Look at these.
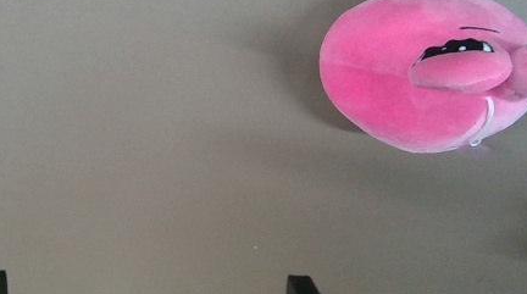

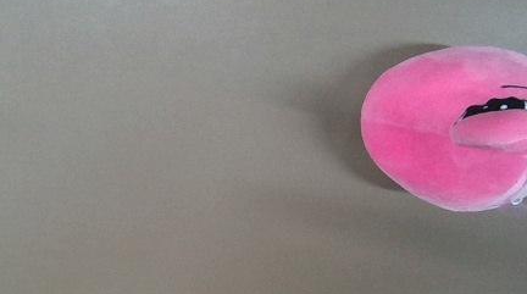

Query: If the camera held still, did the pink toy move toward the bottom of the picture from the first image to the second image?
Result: Yes
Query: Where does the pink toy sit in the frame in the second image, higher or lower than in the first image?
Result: Lower
